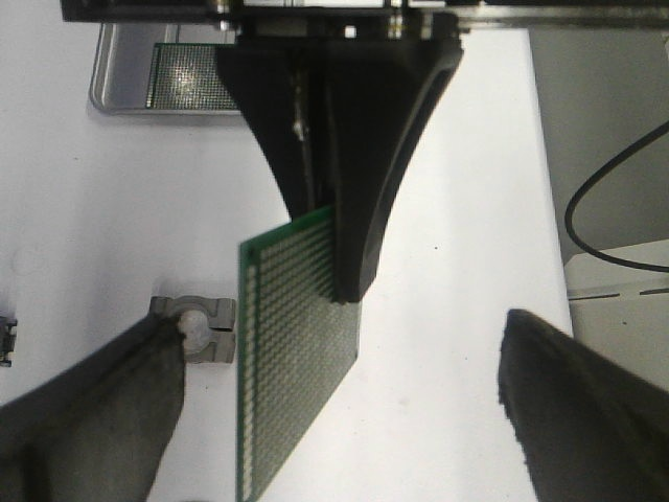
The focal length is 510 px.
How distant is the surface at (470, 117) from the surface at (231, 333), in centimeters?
22.4 cm

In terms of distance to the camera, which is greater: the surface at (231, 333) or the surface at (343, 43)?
The surface at (231, 333)

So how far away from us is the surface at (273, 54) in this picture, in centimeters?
10.7 cm

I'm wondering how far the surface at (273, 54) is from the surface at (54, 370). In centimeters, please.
29.4 cm

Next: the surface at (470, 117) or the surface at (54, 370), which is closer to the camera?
The surface at (54, 370)

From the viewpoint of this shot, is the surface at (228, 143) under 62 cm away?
Yes

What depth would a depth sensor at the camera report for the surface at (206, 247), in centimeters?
34.3 cm

